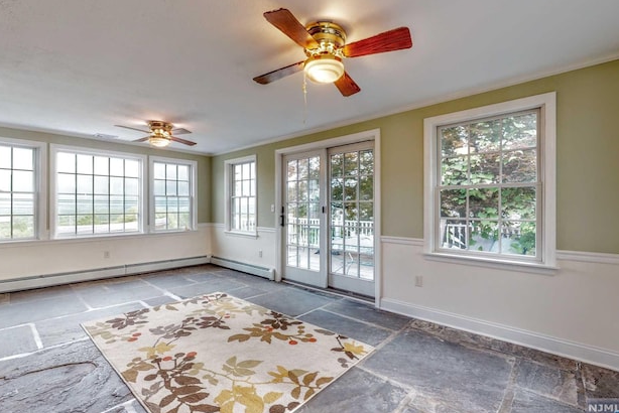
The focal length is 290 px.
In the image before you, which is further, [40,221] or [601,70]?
[40,221]

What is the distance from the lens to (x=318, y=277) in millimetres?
4588

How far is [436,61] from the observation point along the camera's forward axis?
2.44m

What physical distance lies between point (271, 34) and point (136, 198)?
477 centimetres

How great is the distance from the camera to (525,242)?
2.80 meters

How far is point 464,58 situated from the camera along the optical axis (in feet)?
7.84

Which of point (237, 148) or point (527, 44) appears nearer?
point (527, 44)

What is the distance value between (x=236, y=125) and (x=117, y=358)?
10.2 ft

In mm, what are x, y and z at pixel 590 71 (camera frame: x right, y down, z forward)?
(2316, -1120, 2416)

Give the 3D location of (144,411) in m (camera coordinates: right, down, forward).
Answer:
(-1.02, 1.27, 1.84)

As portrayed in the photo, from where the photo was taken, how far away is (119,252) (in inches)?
209

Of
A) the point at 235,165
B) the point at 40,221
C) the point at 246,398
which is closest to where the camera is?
the point at 246,398

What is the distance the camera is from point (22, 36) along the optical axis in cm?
204

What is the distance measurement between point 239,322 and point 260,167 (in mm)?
2966

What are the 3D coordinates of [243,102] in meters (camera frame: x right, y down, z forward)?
(-0.76, -1.19, 3.36)

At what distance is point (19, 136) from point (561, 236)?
22.5 ft

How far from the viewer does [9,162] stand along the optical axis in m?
4.39

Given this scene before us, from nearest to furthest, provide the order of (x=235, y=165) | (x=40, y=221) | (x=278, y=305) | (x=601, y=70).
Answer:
(x=601, y=70)
(x=278, y=305)
(x=40, y=221)
(x=235, y=165)

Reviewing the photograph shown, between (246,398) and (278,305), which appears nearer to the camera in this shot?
(246,398)

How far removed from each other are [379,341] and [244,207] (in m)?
3.96

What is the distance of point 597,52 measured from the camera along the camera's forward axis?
7.50ft

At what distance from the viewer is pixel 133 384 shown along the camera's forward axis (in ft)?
6.89

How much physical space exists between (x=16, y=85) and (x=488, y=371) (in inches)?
195
